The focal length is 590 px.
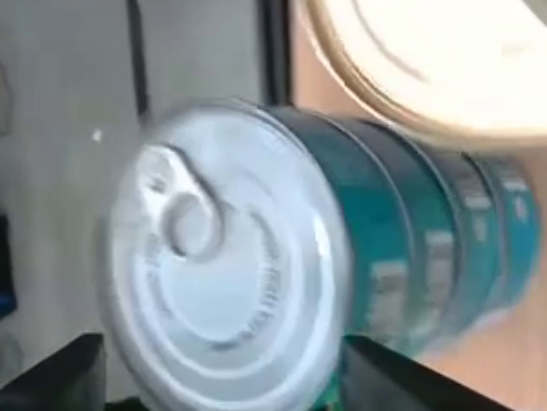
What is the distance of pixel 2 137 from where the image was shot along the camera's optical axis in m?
2.450

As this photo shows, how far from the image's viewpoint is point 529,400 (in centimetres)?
22.8

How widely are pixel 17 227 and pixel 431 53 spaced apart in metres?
2.619

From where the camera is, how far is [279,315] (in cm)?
13.8

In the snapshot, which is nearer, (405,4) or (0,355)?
(405,4)

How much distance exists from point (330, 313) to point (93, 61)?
6.451 ft

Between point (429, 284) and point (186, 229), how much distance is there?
0.065 metres

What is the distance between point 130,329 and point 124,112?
1.765 meters

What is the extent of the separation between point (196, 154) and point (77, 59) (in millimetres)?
2012

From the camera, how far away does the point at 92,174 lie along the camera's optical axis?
2.010 m

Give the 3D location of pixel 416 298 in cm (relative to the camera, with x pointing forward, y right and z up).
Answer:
(15.7, 3.6, -2.4)

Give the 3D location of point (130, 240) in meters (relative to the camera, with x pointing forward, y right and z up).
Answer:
(0.166, -0.042, -0.010)

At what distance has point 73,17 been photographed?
77.69 inches

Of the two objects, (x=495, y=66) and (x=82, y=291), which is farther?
(x=82, y=291)

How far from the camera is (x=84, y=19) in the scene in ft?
6.347

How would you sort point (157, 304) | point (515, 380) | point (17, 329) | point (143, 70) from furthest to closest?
1. point (17, 329)
2. point (143, 70)
3. point (515, 380)
4. point (157, 304)

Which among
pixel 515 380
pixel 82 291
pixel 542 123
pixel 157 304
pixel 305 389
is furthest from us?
pixel 82 291

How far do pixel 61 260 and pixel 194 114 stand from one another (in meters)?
2.248

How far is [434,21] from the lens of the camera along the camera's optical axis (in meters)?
0.110

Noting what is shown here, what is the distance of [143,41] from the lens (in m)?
1.750

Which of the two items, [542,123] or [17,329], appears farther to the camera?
[17,329]

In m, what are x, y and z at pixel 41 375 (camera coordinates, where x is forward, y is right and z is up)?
(0.077, -0.033, -0.024)

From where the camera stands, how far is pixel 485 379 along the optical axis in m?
0.238
